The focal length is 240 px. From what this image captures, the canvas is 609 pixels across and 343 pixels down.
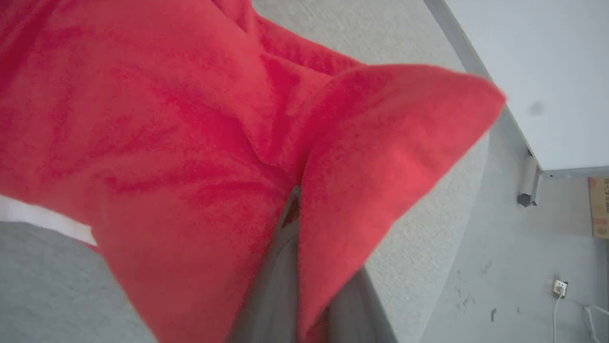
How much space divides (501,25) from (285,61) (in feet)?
3.394

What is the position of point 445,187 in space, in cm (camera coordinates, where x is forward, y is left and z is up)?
(26.5, -15.4, -1.7)

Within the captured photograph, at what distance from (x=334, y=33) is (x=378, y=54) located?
0.053 m

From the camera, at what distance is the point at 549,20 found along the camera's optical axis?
0.696 meters

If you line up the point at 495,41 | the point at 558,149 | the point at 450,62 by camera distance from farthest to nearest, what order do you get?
the point at 558,149
the point at 495,41
the point at 450,62

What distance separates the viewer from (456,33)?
875mm

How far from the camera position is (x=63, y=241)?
11.9 centimetres

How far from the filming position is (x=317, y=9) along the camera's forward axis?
19.4 centimetres

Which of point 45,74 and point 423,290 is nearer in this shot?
point 45,74

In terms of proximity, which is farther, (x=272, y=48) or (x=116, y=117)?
(x=272, y=48)

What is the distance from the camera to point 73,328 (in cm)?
12.0

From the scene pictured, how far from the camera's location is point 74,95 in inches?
3.78

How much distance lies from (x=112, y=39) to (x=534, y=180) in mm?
1613

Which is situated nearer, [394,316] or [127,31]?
[127,31]

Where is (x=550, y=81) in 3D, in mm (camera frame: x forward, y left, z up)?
(833, -885, 322)

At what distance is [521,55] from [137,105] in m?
1.163

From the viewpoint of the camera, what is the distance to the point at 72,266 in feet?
0.396

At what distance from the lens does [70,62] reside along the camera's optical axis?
96 mm

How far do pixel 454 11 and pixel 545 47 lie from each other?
0.315 m

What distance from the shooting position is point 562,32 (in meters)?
0.700

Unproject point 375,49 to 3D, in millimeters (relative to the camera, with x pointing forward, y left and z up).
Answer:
(226, -68, 115)

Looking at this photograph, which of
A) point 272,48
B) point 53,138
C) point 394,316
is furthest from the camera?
point 394,316

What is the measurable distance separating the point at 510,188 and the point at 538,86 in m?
0.459
